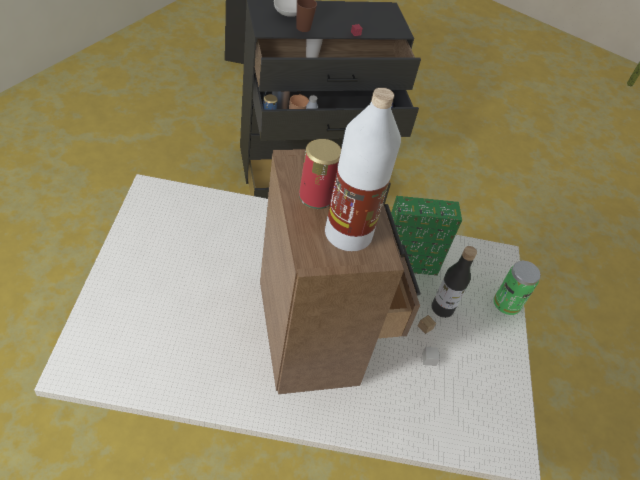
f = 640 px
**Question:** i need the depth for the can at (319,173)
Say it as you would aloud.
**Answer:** Four feet

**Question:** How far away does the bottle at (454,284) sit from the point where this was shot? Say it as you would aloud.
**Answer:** Five feet

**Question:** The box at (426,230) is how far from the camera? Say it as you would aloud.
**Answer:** Five feet

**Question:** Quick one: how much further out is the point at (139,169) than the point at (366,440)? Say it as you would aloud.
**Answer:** Five feet

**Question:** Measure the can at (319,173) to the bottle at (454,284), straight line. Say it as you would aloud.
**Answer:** Two feet

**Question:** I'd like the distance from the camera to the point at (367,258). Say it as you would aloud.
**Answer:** Four feet

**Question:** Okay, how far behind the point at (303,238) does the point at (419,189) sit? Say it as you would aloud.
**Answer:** Seven feet

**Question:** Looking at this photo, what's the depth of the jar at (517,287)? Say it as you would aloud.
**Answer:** Five feet

